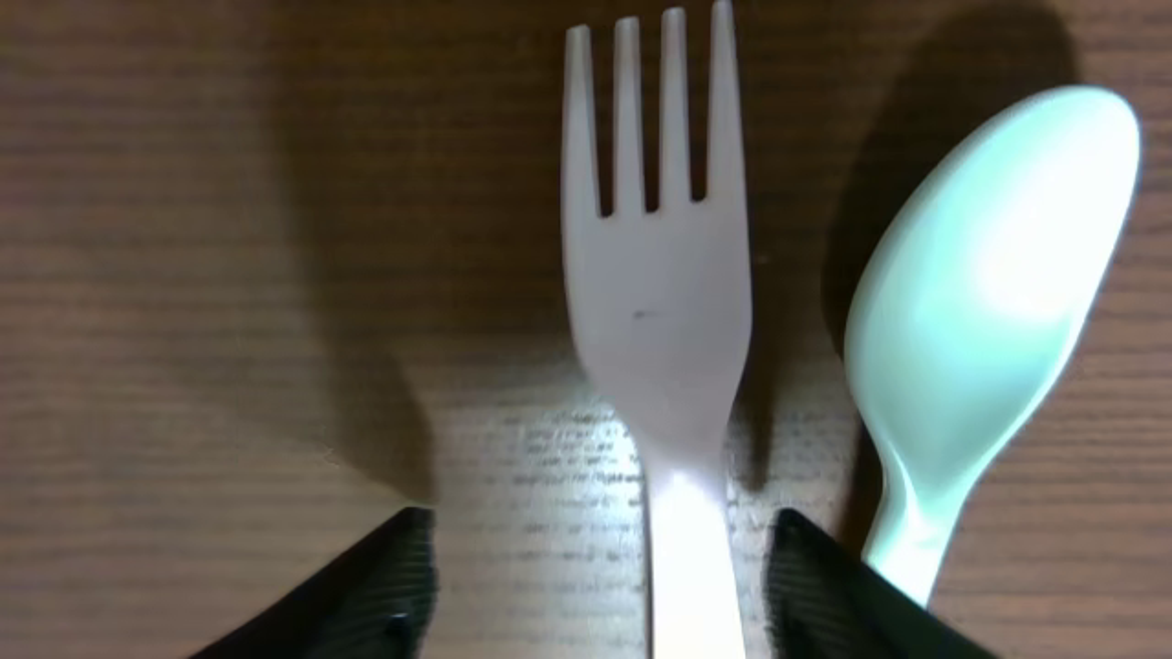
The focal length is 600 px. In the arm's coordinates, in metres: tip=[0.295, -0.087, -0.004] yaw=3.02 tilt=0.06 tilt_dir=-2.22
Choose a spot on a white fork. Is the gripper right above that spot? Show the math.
White fork: at (656, 264)
Where the gripper would land: (582, 501)
Gap right in the picture ≈ 0.011 m
Gap up in the picture ≈ 0.045 m
Picture right, in the arm's axes = (cos(yaw), sin(yaw)) = (cos(3.02), sin(3.02)) = (-0.993, 0.121)
Picture up, in the arm's axes = (-sin(yaw), cos(yaw)) = (-0.121, -0.993)
Move = gap right × picture right + gap up × picture up = 0.011 × (-0.993, 0.121) + 0.045 × (-0.121, -0.993) = (-0.016, -0.043) m
Goal = tip + move = (0.295, -0.087) + (-0.016, -0.043) = (0.279, -0.130) m
Distance to move = √((-0.016)² + (-0.043)²) = 0.046 m
Lined up (within 0.02 m)? 0.046 ≥ 0.02, so no
